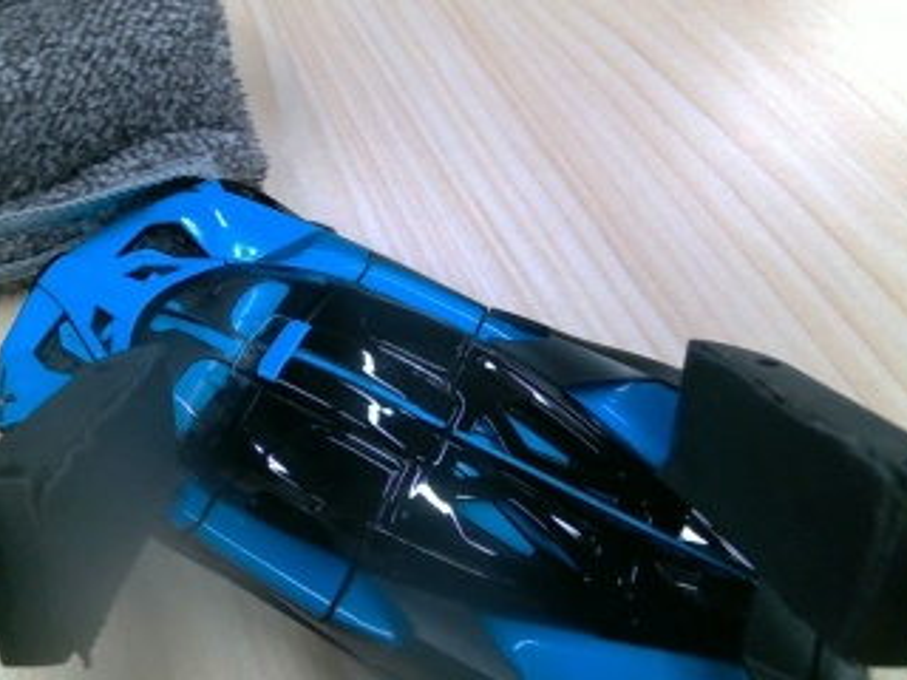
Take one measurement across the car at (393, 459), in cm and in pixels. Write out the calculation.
Physical span: about 12.9 cm
Endpoints: (27, 303), (746, 611)
Span in pixels = sqrt((746 - 27)^2 + (611 - 303)^2) = 782 px
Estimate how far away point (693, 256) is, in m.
0.148
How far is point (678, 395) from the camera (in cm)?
8.6
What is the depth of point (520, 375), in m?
0.098
